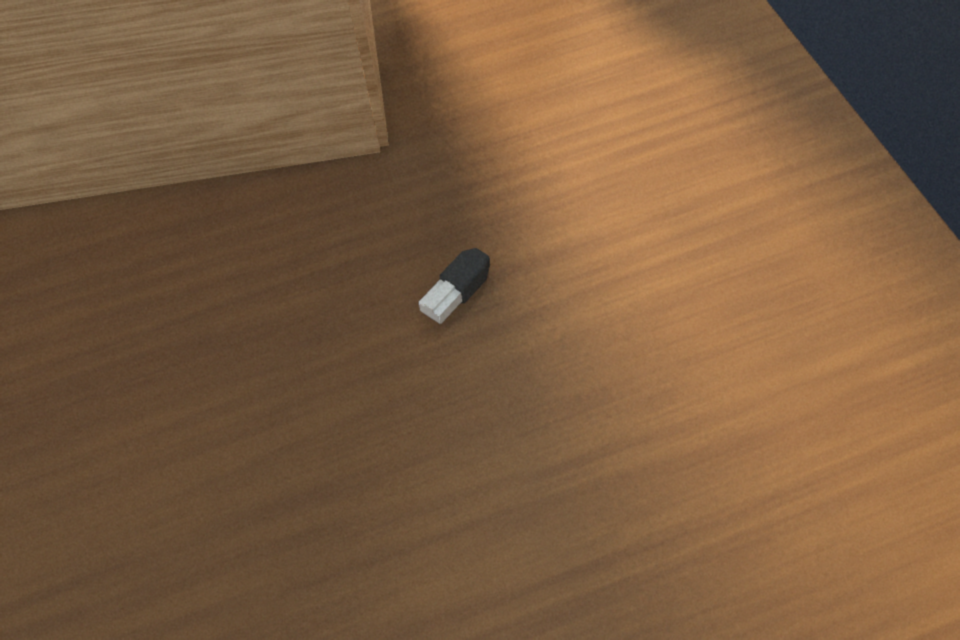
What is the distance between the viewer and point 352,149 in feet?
1.567

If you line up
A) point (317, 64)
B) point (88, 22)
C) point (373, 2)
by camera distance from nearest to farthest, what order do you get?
1. point (88, 22)
2. point (317, 64)
3. point (373, 2)

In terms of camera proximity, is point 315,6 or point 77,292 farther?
point 77,292

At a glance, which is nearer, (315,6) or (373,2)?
(315,6)

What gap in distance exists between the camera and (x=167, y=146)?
0.458 m

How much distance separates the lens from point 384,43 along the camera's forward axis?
1.721ft

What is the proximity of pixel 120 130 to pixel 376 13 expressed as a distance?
162 millimetres

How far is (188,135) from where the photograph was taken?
17.87 inches

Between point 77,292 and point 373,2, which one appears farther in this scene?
point 373,2

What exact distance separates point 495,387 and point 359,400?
0.057 meters

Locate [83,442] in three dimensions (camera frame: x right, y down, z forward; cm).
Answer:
(-16.5, 5.1, 41.1)

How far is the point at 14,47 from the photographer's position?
0.399 m

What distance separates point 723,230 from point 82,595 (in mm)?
308

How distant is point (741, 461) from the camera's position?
0.390m

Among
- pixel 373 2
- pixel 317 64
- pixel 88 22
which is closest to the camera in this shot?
pixel 88 22

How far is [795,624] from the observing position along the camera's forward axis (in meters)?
0.356

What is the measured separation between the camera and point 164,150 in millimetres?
460

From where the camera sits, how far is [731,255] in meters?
0.441

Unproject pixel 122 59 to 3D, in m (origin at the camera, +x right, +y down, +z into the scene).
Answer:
(-0.149, -0.108, 0.412)

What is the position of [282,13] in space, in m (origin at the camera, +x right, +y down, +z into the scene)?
(-0.080, -0.125, 0.404)

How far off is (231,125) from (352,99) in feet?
0.186

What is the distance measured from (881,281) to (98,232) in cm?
35.8

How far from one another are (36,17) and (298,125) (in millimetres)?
118
